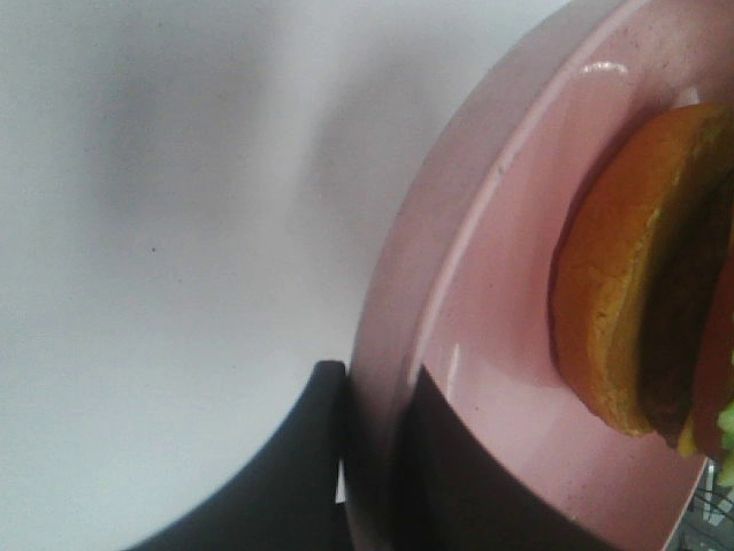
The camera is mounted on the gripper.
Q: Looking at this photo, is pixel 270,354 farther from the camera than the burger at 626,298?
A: yes
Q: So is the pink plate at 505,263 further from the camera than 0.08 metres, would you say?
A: yes
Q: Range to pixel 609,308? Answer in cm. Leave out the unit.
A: 14.9
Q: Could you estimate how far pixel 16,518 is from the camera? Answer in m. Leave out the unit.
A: 0.173
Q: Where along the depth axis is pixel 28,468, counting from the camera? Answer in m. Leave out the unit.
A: 0.171
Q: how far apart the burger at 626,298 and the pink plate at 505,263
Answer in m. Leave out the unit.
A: 0.031
